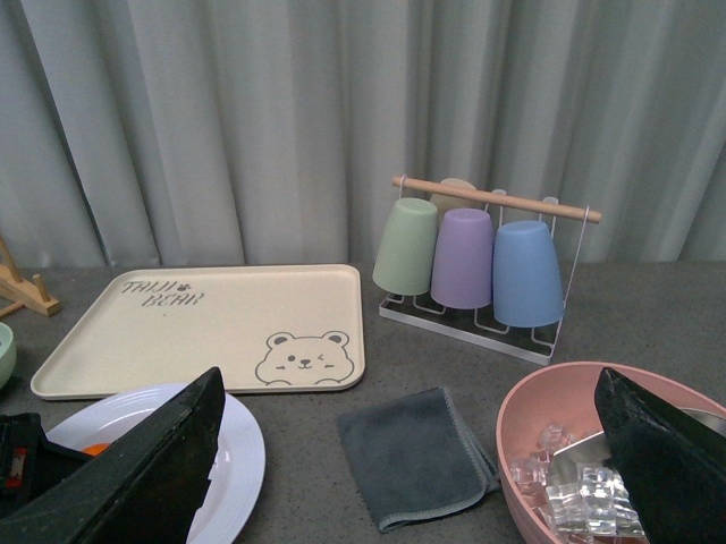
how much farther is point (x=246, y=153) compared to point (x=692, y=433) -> Close to 592 mm.
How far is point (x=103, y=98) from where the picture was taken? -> The camera is 619 mm from point (x=103, y=98).
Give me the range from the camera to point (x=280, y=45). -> Depth: 583 mm.
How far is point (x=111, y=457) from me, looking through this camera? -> Depth: 72 mm.
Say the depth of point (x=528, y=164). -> About 698 mm.
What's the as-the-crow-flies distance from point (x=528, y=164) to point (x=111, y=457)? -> 721 mm
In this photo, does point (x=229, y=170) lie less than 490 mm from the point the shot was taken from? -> Nope.
